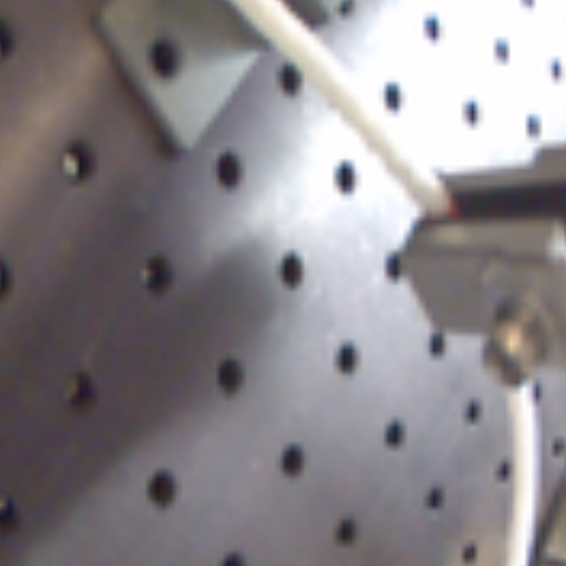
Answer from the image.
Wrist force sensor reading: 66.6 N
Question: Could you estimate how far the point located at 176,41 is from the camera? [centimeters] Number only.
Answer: 13.6

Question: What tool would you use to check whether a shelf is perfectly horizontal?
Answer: A spirit level

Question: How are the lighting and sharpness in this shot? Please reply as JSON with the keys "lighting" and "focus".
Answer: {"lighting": "uneven, with a bright glare at the upper right and shadow toward the left", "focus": "soft and blurry"}

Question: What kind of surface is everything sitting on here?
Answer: It is a grey metallic surface with a regular grid of round holes.

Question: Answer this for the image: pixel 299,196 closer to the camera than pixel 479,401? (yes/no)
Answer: yes

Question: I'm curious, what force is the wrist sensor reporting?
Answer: The wrist sensor is reporting 66.6 N.

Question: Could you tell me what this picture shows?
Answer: A grey perforated metal surface with angular grey metal pieces on it, white cabling, and a brassy round fitting on the piece at the right.

